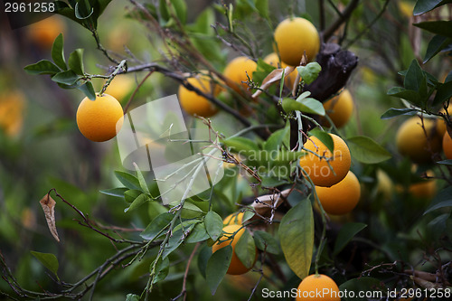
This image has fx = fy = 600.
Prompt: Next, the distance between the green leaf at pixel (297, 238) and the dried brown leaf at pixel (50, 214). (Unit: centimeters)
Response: 36.8 cm

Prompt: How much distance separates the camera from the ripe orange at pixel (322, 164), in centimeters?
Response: 86.5 cm

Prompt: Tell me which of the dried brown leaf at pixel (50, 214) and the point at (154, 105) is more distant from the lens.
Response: the point at (154, 105)

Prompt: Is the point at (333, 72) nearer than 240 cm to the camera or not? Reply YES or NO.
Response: YES

